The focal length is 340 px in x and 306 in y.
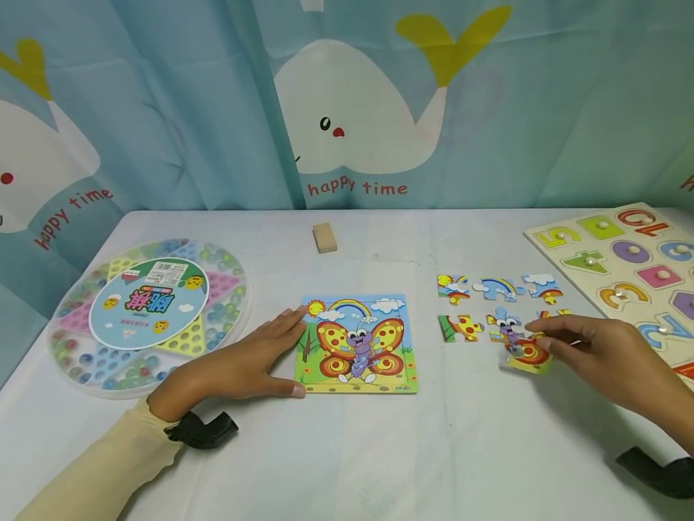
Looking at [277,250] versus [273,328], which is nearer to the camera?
[273,328]

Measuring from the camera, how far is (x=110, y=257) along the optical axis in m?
0.56

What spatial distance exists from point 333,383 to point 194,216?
1.373ft

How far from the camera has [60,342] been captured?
44.3 cm

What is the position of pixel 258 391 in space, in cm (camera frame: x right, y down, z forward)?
(-9.7, 16.0, 37.1)

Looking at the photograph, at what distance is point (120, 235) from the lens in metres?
0.60

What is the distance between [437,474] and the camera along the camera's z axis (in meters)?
0.35

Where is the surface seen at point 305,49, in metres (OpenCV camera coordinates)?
(-0.049, -0.275, 0.400)

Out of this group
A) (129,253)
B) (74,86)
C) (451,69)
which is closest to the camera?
(451,69)

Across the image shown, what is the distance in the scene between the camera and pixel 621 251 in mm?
534

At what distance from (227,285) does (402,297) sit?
256 mm

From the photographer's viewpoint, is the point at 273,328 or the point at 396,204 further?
the point at 396,204

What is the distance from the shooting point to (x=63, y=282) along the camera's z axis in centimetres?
57.5

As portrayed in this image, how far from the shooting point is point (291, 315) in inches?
18.21

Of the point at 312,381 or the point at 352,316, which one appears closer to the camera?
the point at 312,381

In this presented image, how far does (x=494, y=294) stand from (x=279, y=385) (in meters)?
0.32

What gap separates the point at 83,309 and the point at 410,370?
0.47m

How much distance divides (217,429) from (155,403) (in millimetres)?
72

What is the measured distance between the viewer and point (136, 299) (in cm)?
48.3

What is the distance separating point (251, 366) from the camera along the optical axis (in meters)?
0.36

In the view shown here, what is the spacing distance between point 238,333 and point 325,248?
20.2 centimetres

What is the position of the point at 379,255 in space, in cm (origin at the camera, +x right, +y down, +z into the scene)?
(5.2, -0.8, 55.2)

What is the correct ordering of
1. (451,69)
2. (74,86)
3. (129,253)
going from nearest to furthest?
(451,69) → (74,86) → (129,253)
